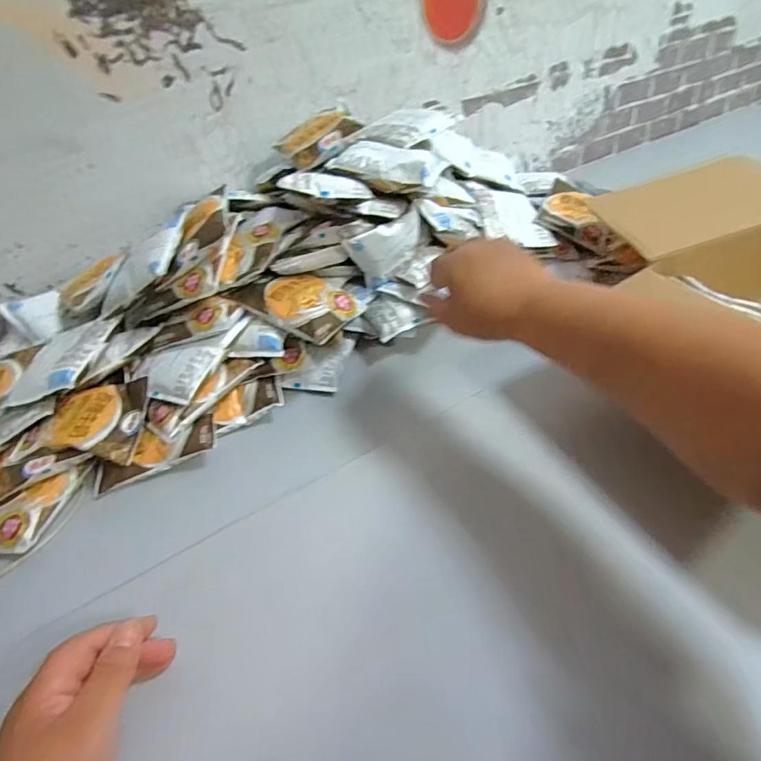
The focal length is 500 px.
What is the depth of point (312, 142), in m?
0.608
